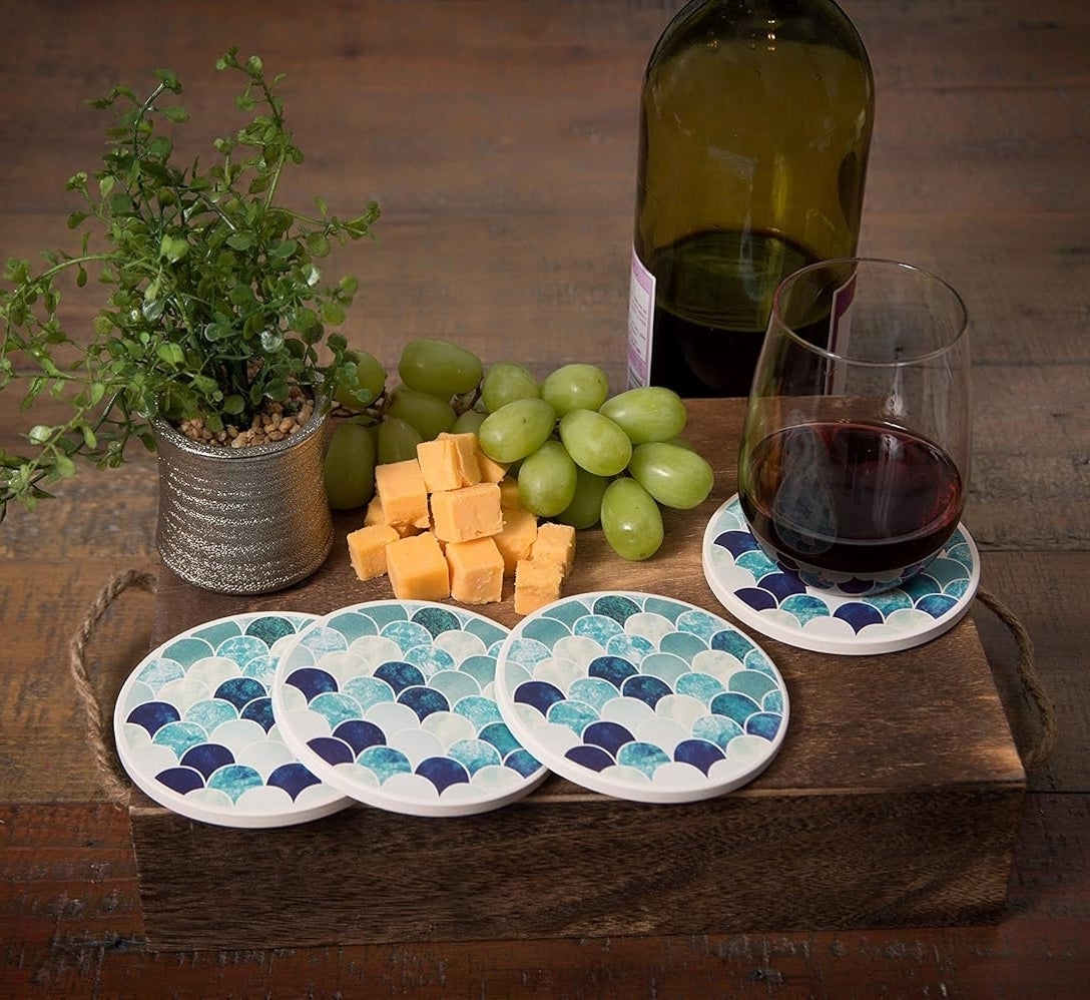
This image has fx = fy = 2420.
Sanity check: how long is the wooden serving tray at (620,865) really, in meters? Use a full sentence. At its longest, the wooden serving tray at (620,865) measures roughly 0.308 m.
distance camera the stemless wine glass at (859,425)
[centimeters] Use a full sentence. The distance between the lens and the stemless wine glass at (859,425) is 86.2 cm.
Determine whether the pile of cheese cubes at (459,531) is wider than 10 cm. No.
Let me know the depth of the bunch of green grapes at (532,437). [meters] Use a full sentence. The distance from the camera to the bunch of green grapes at (532,437) is 0.905 m.
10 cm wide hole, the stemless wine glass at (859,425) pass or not Yes.
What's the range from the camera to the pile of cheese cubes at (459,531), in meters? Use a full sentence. The distance between the lens and the pile of cheese cubes at (459,531) is 0.888 m.
